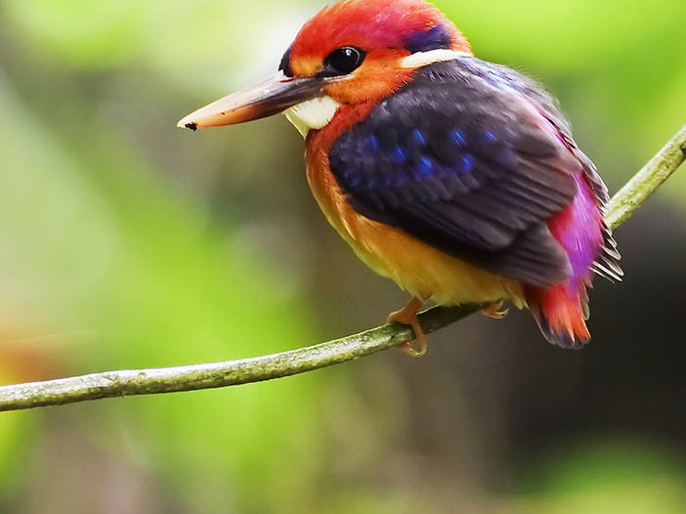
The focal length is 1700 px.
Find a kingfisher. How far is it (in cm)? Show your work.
Pixel: (439, 164)
Endpoints: (294, 39), (587, 297)
Apparent size = √((587 − 294)² + (297 − 39)²) = 390 px
Actual size ≈ 9.4 cm
Distance from the camera = focal length × actual size / apparent size = 1700 × 9.4 / 390 = 41.0 cm
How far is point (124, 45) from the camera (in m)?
0.456
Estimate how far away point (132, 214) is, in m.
0.433
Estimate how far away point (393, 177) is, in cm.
40.8
